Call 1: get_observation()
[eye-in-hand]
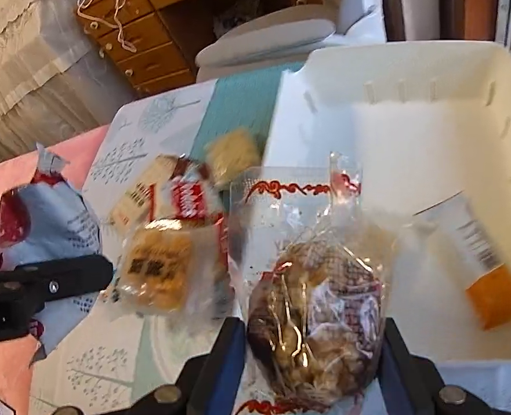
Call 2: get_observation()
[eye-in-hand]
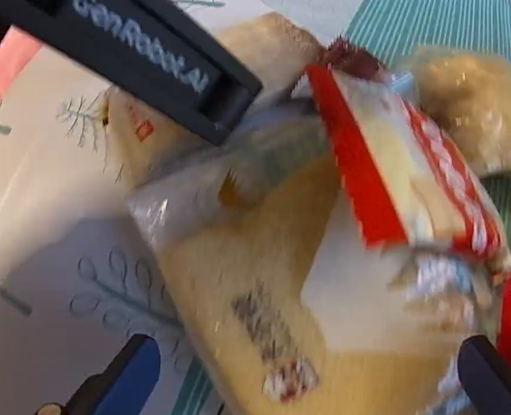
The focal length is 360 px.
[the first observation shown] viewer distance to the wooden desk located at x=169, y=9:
122.1 cm.
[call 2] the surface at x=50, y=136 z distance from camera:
19.5 cm.
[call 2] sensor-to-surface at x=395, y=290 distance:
11.2 cm.
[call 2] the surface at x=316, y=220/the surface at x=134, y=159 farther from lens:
The surface at x=134, y=159.
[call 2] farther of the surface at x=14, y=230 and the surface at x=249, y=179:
The surface at x=14, y=230.
